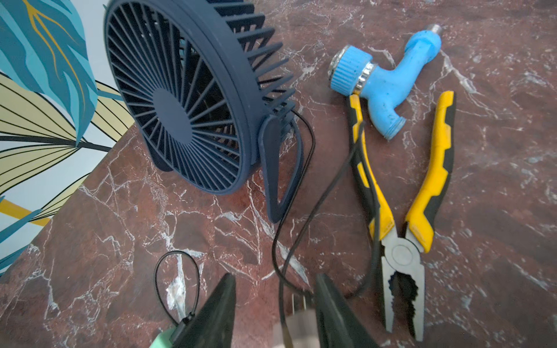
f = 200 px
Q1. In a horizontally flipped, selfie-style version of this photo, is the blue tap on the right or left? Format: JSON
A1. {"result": "left"}

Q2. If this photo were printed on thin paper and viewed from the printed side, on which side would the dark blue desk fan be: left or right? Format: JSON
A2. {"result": "left"}

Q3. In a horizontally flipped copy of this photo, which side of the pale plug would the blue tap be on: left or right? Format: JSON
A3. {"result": "left"}

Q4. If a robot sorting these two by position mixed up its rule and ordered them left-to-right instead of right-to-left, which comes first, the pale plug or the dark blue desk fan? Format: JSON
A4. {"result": "the dark blue desk fan"}

